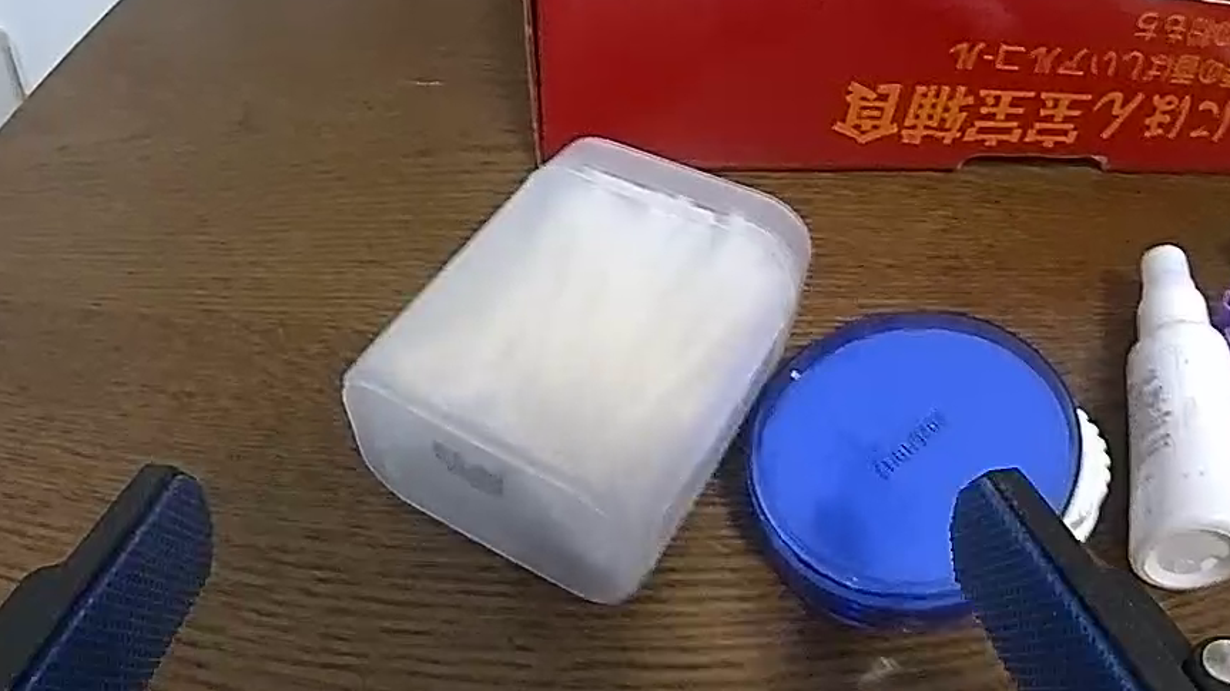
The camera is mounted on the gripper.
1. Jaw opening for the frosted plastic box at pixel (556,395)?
about 0.063 m
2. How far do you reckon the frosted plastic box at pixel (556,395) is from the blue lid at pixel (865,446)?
about 0.059 m
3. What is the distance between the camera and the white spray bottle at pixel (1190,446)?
about 0.144 m
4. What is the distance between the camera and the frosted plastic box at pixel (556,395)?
about 0.146 m
